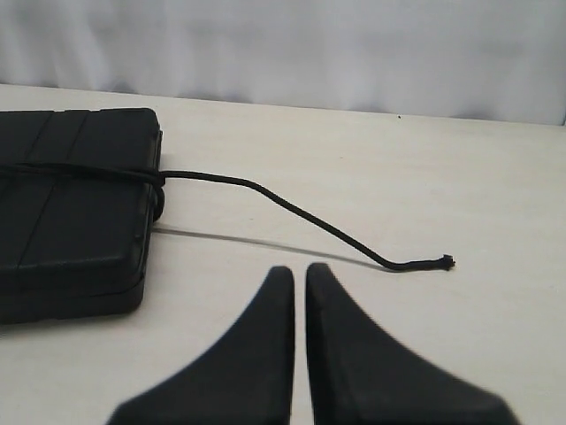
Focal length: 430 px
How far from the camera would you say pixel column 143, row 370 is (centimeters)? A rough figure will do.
30 centimeters

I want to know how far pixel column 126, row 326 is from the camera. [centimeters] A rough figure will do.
34 centimeters

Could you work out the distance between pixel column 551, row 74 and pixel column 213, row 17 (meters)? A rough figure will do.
0.51 meters

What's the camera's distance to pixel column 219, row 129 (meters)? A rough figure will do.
0.63 meters

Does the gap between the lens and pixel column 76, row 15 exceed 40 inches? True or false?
False

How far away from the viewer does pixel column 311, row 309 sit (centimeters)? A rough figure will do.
10 centimeters

